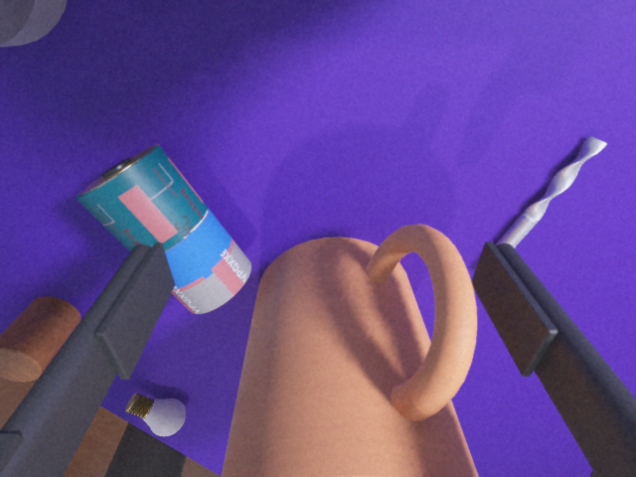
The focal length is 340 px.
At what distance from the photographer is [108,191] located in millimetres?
108

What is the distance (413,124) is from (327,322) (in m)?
0.08

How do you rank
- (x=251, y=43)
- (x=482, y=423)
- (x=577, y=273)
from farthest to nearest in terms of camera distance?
(x=482, y=423) → (x=577, y=273) → (x=251, y=43)

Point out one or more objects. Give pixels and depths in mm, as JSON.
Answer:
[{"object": "cylinder", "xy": [36, 338], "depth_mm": 158}, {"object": "bulb", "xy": [158, 413], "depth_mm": 211}, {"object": "mug", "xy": [355, 364], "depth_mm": 101}, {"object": "battery", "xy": [173, 221], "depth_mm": 119}]

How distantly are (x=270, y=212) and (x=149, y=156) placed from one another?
5.3 centimetres

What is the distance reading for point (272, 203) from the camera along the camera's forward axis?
0.15 metres

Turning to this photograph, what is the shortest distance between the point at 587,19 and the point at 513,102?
0.03m

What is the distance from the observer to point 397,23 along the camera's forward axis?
11.2 cm

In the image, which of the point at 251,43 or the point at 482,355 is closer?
the point at 251,43

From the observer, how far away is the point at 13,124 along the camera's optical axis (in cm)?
12.8

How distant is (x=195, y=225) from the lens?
125mm

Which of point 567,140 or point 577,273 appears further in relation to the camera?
point 577,273

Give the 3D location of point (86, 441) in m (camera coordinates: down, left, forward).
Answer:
(0.877, 0.997, 1.469)

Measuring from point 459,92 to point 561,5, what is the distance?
0.04 metres

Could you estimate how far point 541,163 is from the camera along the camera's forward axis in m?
0.14

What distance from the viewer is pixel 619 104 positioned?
4.99 inches

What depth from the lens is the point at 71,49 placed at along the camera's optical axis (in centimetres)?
11.5

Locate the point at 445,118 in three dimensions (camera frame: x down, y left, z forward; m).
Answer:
(-0.045, -0.048, 0.129)
